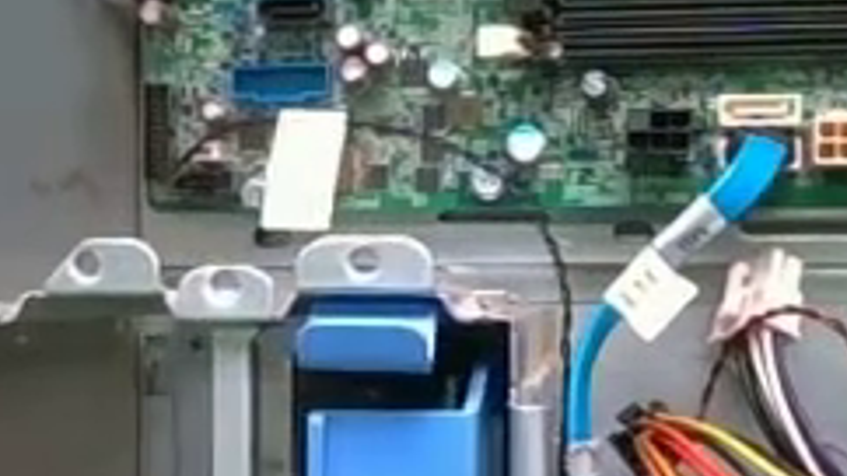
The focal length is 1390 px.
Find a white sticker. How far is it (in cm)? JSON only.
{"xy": [306, 134], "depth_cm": 26.4}
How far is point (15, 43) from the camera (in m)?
0.27
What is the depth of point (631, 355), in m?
0.32
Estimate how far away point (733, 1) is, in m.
0.30
